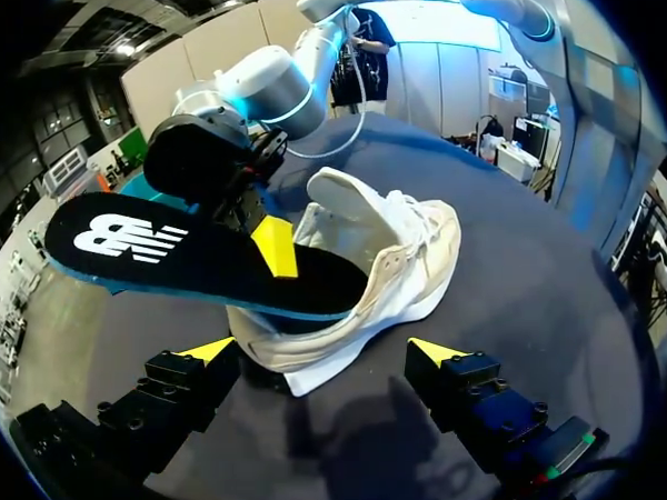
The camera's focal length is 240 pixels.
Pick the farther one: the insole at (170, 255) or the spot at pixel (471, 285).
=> the spot at pixel (471, 285)
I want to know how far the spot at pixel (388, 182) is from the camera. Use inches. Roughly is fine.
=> roughly 17 in
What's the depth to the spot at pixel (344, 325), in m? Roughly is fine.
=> roughly 0.16 m
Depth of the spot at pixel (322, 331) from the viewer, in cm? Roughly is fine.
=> roughly 16 cm
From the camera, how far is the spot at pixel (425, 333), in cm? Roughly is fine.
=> roughly 22 cm
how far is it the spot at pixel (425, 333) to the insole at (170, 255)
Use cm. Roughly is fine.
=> roughly 23 cm
